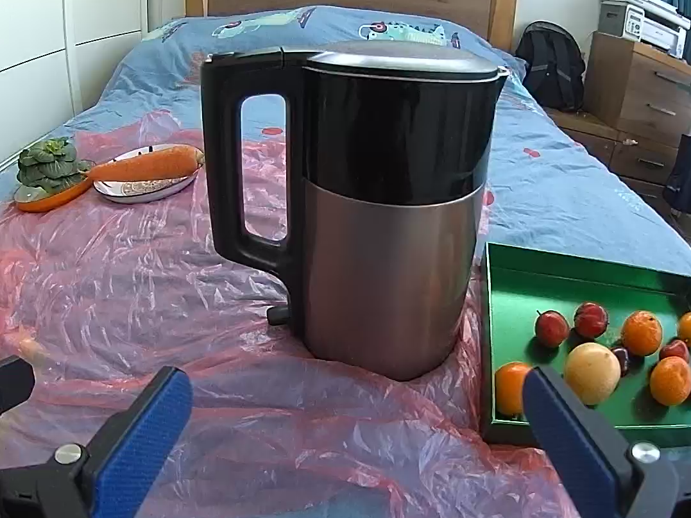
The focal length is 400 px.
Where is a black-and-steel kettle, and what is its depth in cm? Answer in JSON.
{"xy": [387, 123], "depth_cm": 19.8}
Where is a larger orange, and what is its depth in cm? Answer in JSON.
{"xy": [641, 331], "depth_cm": 29.5}
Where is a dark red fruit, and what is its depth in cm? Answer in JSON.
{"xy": [552, 325], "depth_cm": 31.6}
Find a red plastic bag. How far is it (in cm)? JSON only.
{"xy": [102, 293], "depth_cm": 35.3}
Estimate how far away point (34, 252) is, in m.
0.391
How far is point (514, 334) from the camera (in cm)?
34.1
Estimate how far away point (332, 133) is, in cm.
21.4
